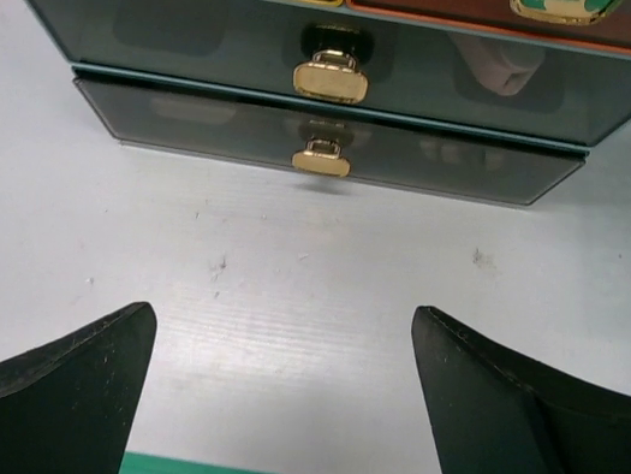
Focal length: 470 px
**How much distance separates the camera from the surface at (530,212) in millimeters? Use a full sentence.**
The distance between the lens and the surface at (530,212) is 372 mm.

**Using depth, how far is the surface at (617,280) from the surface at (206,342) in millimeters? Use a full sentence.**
Measured in 3D, the distance from the surface at (617,280) to the surface at (206,342) is 310 mm.

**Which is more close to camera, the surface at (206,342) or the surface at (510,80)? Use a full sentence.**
Measured from the camera, the closer of the surface at (206,342) and the surface at (510,80) is the surface at (510,80).

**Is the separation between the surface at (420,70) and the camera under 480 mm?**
Yes.

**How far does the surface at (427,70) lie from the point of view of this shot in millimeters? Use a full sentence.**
The image puts the surface at (427,70) at a depth of 251 mm.

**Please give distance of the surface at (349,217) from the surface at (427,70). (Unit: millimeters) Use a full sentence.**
A straight line from the surface at (349,217) to the surface at (427,70) would be 136 mm long.

